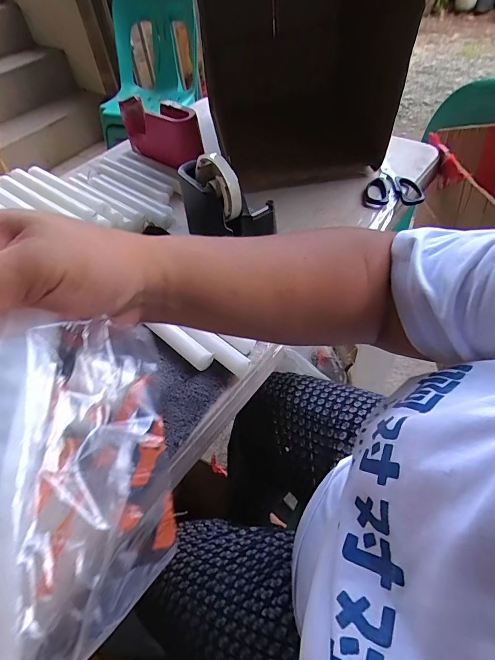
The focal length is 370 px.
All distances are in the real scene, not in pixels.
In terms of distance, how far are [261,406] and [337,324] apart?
347mm

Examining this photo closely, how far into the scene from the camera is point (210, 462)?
77.6cm

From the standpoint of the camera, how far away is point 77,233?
0.166 meters

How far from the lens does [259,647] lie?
0.366m

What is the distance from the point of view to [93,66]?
7.357ft

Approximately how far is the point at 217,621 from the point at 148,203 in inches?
22.49

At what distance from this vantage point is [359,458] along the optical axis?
24.6 cm

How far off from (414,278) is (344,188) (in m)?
0.435

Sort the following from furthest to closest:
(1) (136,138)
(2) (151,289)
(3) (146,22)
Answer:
1. (3) (146,22)
2. (1) (136,138)
3. (2) (151,289)

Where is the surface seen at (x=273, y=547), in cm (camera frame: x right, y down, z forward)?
(3.1, 26.6, 45.4)

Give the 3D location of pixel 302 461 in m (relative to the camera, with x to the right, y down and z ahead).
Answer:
(0.077, 0.184, 0.521)

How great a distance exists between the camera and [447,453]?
0.182 metres

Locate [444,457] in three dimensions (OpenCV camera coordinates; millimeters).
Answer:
(97, 62, 182)

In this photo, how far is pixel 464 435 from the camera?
0.587ft

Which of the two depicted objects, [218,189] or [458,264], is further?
[218,189]

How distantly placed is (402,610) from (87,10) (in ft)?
8.740

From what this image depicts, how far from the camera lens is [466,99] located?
0.767 meters

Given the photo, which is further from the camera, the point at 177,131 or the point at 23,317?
the point at 177,131

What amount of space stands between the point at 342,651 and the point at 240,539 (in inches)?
12.41

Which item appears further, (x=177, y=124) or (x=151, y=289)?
(x=177, y=124)

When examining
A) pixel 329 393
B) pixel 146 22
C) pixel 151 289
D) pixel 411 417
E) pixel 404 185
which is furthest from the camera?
pixel 146 22

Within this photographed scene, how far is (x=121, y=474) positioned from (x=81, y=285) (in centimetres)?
8.1

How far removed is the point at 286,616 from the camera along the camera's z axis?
1.222 feet
